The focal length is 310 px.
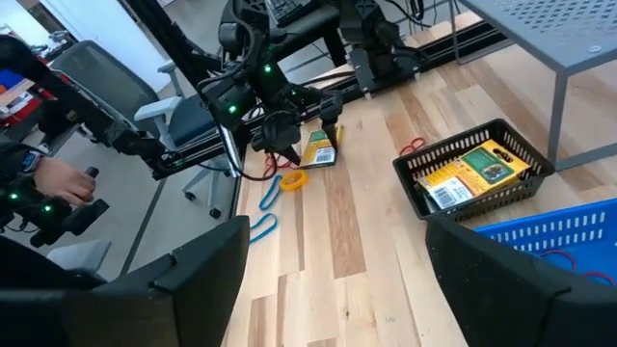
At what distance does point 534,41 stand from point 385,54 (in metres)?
0.317

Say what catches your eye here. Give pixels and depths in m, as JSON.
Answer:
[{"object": "yellow card packet", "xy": [470, 173], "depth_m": 0.405}]

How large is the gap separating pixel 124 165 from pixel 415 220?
10.659ft

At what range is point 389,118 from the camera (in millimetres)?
600

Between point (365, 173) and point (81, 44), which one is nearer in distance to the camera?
point (365, 173)

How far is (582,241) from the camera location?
1.059ft

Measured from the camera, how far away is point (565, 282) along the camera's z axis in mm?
61

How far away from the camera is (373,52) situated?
624mm

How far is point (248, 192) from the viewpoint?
0.631 meters

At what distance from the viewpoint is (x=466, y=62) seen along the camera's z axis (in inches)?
24.20

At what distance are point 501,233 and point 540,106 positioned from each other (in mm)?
264

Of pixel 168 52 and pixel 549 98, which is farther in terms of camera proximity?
pixel 168 52

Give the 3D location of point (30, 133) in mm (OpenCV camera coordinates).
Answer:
(-2886, -427, 3209)

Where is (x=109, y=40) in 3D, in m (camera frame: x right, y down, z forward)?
(-2.147, -1.440, 3.333)

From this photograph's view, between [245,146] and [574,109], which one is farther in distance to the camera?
[245,146]

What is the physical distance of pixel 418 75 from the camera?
2.112 ft

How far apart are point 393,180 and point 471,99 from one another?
21.0 cm

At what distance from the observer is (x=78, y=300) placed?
1.49 inches
